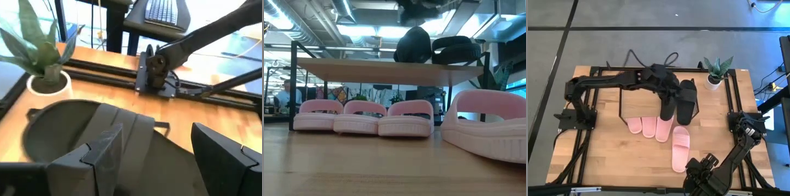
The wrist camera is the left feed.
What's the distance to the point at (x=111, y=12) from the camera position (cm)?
That's 76 centimeters.

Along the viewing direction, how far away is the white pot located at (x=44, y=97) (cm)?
41 centimeters, roughly.

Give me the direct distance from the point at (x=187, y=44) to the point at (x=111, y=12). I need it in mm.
roughly 474 millimeters

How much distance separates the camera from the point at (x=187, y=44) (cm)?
About 41 centimeters from the camera.

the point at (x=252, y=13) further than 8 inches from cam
Yes

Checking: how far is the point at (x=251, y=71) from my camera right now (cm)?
It's about 45 centimeters away.

